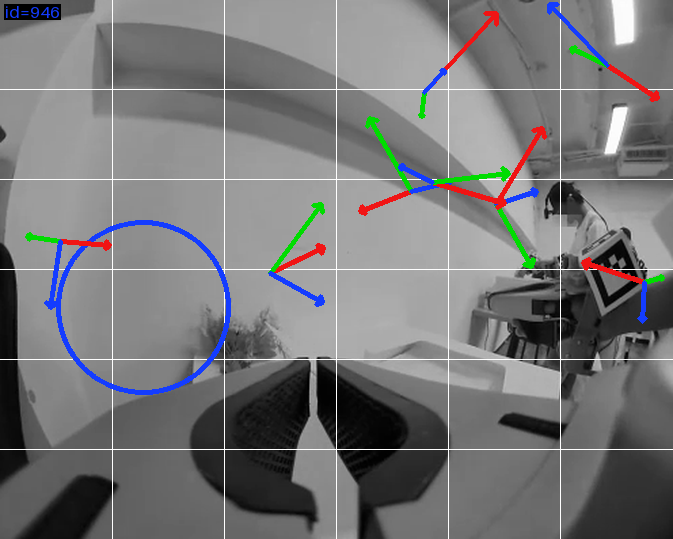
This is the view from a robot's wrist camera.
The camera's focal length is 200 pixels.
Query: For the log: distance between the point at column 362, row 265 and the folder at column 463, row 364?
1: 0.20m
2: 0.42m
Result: 2
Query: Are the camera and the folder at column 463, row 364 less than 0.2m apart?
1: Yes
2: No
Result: 2
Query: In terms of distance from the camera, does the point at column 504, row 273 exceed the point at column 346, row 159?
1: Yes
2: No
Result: 1
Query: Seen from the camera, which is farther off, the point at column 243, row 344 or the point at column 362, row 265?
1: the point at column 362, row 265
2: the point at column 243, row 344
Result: 1
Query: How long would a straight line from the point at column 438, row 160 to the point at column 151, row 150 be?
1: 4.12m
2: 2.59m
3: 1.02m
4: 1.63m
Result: 3
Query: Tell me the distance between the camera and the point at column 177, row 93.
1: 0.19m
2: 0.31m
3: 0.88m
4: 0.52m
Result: 2
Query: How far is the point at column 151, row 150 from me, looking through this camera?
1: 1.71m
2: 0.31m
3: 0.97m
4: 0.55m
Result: 2
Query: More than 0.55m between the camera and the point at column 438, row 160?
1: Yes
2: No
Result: 1
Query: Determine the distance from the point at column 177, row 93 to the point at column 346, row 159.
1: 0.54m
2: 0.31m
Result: 1
